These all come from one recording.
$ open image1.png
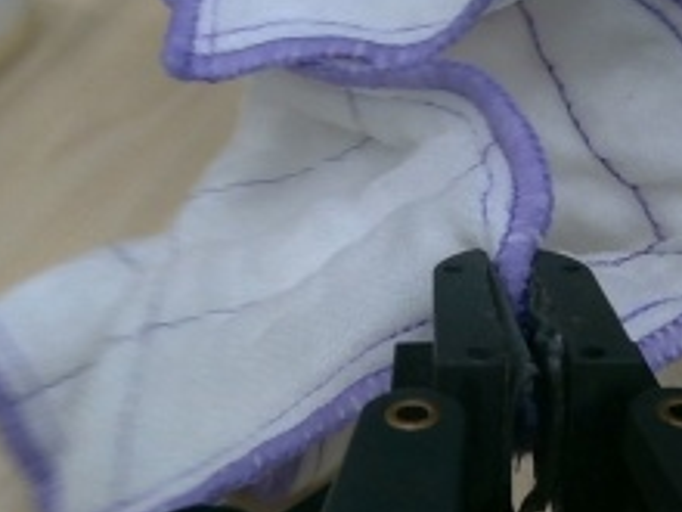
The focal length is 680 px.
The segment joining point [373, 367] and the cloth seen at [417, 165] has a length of 52 millimeters.
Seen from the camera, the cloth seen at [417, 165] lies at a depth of 163 millimeters.
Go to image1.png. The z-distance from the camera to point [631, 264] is 132 millimeters.
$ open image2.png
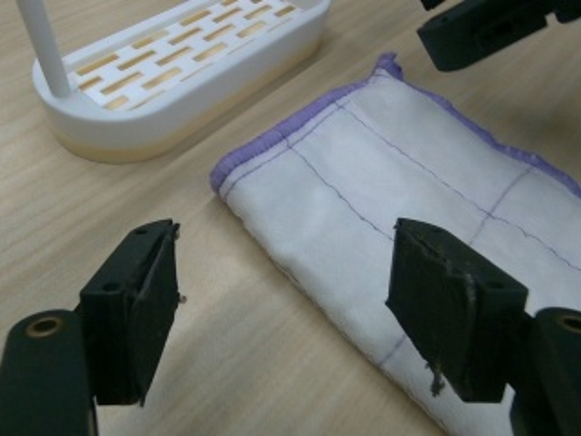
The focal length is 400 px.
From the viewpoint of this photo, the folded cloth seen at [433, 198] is 180 millimeters away.
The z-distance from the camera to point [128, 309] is 66 millimeters.
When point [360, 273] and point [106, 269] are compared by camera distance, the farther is point [360, 273].
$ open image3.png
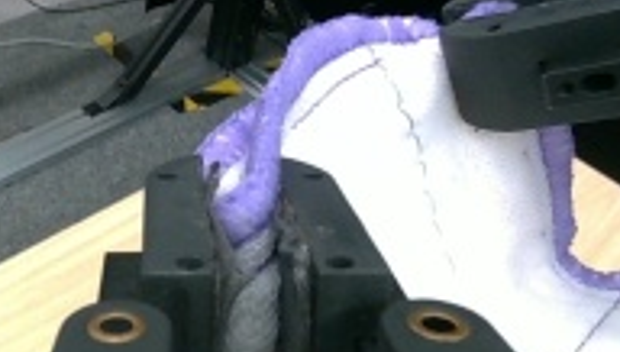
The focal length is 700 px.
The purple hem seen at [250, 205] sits 107 millimeters from the camera.
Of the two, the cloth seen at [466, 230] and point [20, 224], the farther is point [20, 224].
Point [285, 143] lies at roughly 129 millimeters from the camera.
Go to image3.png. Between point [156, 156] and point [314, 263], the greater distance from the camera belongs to point [156, 156].
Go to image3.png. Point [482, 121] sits 138 millimeters from the camera.
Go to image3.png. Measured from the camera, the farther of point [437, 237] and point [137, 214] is point [137, 214].
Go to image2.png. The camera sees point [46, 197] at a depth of 146 millimeters.
